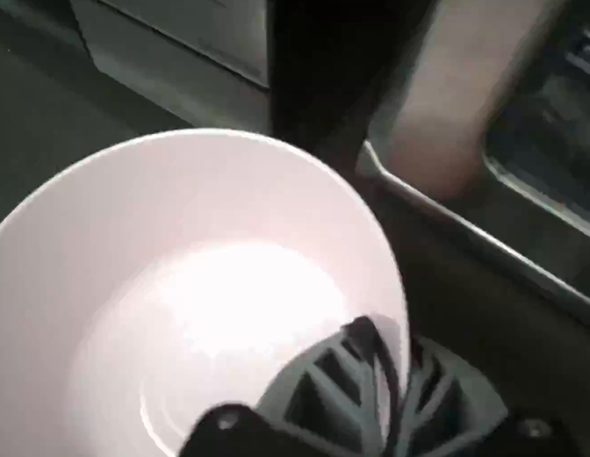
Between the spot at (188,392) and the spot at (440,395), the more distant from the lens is the spot at (188,392).
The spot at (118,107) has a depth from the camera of 18.9 cm.
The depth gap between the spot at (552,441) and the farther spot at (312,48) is 6.3 cm.
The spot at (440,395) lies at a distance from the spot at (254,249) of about 8.1 cm.
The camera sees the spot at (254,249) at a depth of 14.7 cm.
